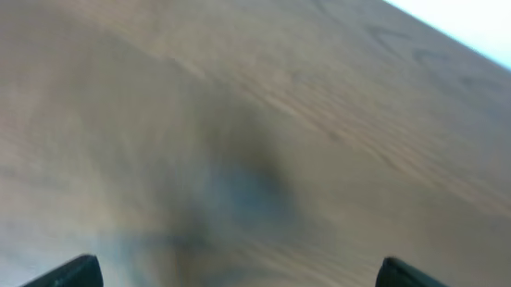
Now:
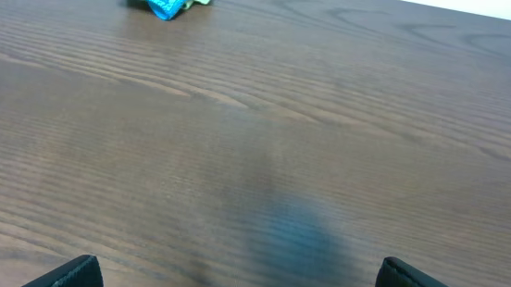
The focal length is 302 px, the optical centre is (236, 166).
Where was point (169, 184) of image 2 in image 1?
[137, 138]
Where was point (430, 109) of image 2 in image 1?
[359, 114]
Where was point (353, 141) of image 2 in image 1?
[289, 129]
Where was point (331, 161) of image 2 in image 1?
[267, 143]
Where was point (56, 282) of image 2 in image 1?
on the gripper
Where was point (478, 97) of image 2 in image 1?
[399, 111]
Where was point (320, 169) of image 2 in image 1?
[256, 148]
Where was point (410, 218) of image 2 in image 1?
[309, 196]
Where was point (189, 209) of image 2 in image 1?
[150, 161]
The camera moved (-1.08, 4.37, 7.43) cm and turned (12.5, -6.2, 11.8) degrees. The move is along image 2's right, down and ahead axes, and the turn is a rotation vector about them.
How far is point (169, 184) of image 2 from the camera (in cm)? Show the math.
Same point in image 1: (137, 138)
Lens distortion: small
Corrected for the turn = (137, 138) rotated by (-12.5, 6.2, -11.8) degrees = (174, 221)
Parallax in y = 221 - 184 = 37 px
Pixels from centre = 221 - 166 = 55 px
Depth = (focal length * move down - pixels from centre * move ahead) / parallax = (302 * 4.37 - 55 * 7.43) / 37 = (1319.74 - 408.65) / 37 = 911.09 / 37 = 24.6 cm
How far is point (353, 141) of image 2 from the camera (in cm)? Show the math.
Same point in image 1: (289, 129)
Lens distortion: small
Corrected for the turn = (289, 129) rotated by (-12.5, 6.2, -11.8) degrees = (321, 181)
Parallax in y = 181 - 141 = 40 px
Pixels from centre = 181 - 166 = 15 px
Depth = (focal length * move down - pixels from centre * move ahead) / parallax = (302 * 4.37 - 15 * 7.43) / 40 = (1319.74 - 111.45) / 40 = 1208.29 / 40 = 30.2 cm
